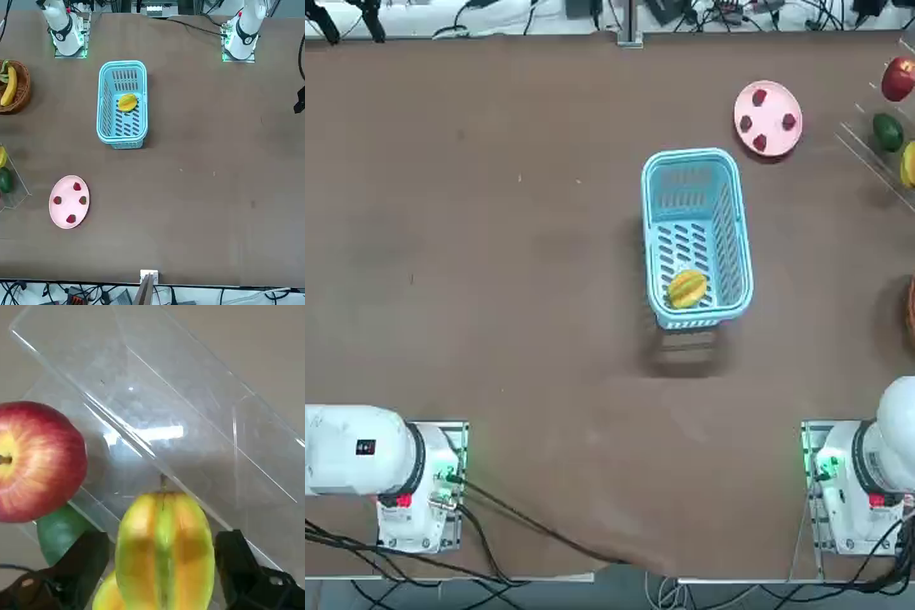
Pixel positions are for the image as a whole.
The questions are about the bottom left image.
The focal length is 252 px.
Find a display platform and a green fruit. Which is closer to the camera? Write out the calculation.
Display platform: pixel (230, 448), depth ~ 30.8 cm
Green fruit: pixel (61, 533), depth ~ 22.2 cm
Compare the depths: 22.2 < 30.8
Answer: green fruit
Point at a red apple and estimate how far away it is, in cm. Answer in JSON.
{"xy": [25, 460], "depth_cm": 14.4}
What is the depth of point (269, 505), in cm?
31.3
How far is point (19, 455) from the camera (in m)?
0.14
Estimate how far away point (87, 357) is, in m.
0.30
